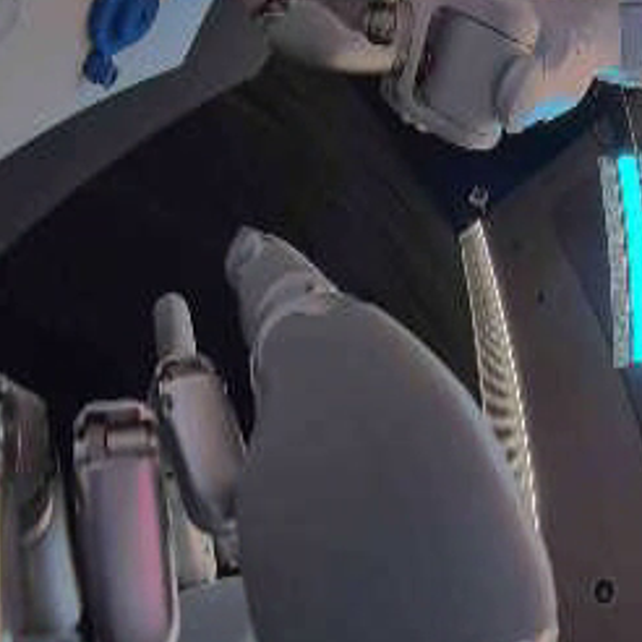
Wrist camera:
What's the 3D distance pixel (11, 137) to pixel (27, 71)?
41mm
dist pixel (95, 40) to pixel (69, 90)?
39mm
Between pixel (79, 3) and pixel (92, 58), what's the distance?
46mm
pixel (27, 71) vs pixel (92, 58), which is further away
pixel (92, 58)
